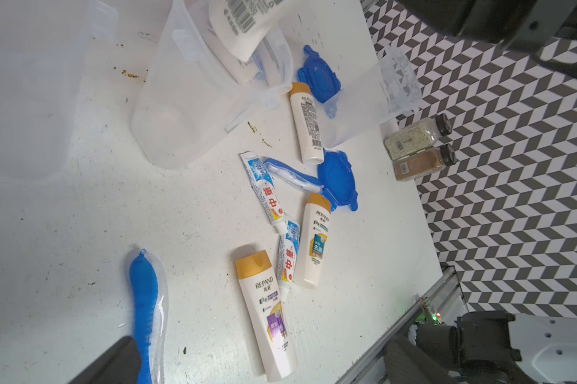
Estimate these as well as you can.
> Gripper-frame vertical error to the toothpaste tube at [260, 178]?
Down: 3.4 centimeters.
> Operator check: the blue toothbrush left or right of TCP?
Left.
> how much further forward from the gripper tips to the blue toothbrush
Roughly 9.4 centimeters.
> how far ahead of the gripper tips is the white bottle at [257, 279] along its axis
Roughly 13.8 centimeters.
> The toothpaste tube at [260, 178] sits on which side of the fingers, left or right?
Right.
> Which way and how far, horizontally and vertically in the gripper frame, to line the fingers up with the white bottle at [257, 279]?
Right: 0.6 centimeters, down: 10.1 centimeters.
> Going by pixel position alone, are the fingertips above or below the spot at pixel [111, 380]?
Above.
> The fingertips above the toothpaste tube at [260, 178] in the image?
No.
